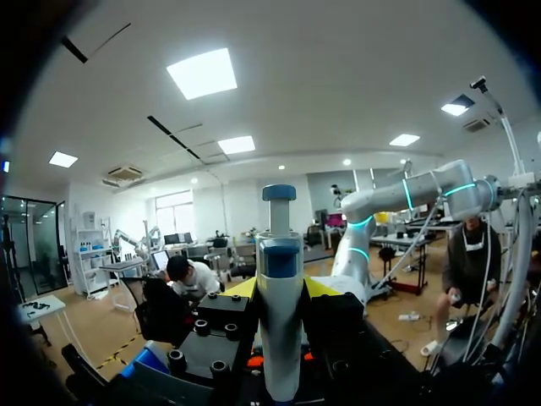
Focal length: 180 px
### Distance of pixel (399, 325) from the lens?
approximately 122 centimetres

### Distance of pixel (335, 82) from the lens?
approximately 160 centimetres

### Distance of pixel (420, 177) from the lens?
approximately 44 centimetres

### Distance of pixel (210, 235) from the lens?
approximately 514 centimetres

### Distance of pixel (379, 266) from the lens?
approximately 319 centimetres

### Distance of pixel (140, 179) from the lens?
approximately 347 centimetres

